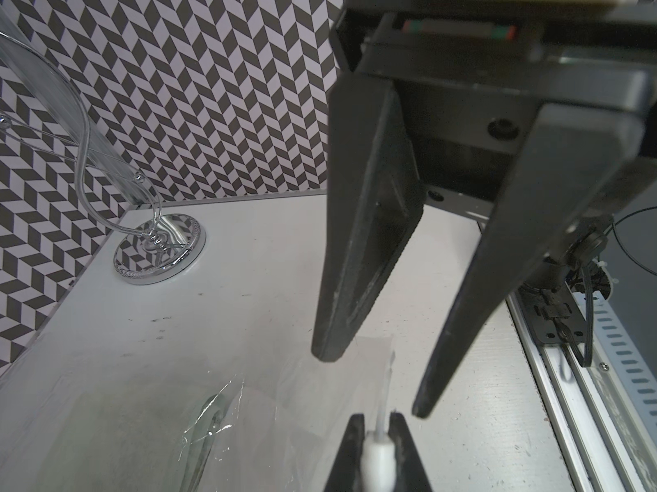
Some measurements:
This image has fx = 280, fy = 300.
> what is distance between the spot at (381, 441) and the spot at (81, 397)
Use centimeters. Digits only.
45.8
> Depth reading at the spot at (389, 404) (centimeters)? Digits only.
30.0
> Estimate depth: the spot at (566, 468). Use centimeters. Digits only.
24.0
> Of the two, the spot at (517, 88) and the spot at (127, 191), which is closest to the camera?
spot at (517, 88)
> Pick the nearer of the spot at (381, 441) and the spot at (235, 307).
spot at (381, 441)
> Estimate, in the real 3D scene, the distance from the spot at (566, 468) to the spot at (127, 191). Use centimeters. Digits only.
82.3
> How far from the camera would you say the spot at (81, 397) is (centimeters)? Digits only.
36.9
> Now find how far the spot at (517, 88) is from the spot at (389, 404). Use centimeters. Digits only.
31.5
